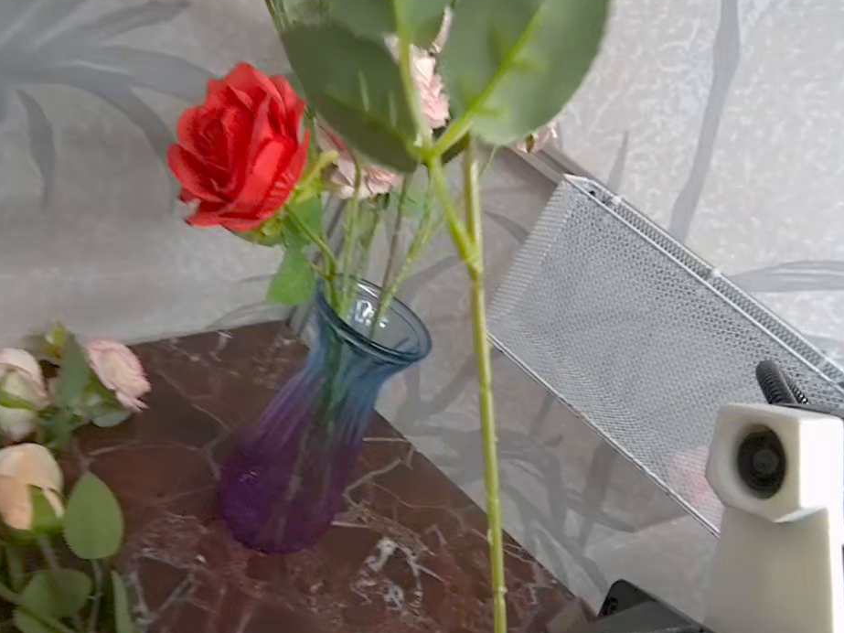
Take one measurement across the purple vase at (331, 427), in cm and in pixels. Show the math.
True span ~ 8.0 cm
Opposite edges: (275, 396), (362, 445)
Span in the image = sqrt((362 - 275)**2 + (445 - 396)**2) = 100 px
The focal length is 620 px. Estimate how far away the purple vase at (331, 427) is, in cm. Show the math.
Distance from the camera = focal length * true span / span in the image = 620 * 8.0 / 100 = 49.6 cm
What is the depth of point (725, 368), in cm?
65.6
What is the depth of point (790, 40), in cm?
60.5
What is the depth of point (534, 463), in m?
0.802
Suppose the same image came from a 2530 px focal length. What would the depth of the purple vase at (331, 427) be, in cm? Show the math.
Distance from the camera = focal length * true span / span in the image = 2530 * 8.0 / 100 = 202.4 cm
